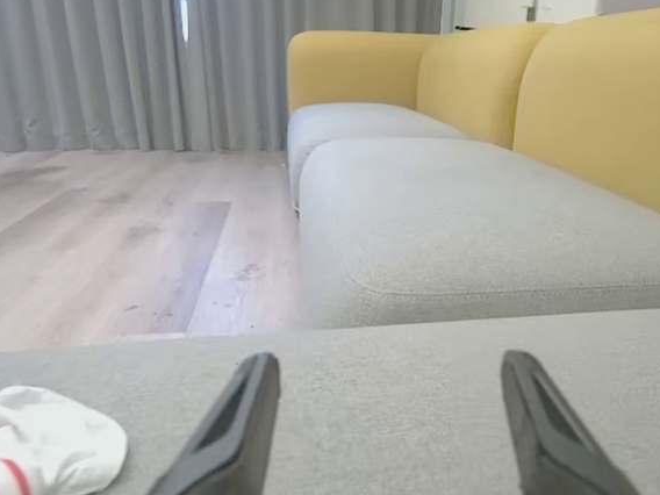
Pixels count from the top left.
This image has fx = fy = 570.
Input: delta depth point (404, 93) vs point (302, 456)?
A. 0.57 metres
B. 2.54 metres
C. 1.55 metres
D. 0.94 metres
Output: B
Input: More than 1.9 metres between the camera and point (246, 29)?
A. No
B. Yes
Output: B
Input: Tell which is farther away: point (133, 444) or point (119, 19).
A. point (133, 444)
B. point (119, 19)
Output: B
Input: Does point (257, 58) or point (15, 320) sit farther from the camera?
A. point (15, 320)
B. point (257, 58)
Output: B
